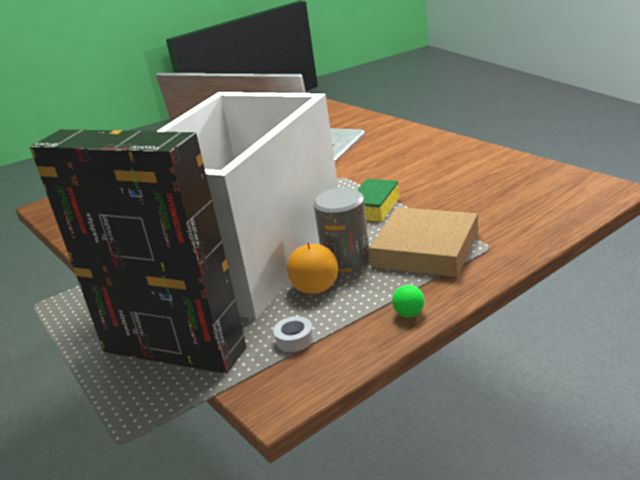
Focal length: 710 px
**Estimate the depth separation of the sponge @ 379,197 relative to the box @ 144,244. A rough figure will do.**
36 cm

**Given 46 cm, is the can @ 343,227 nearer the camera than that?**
no

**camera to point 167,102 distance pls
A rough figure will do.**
143 cm

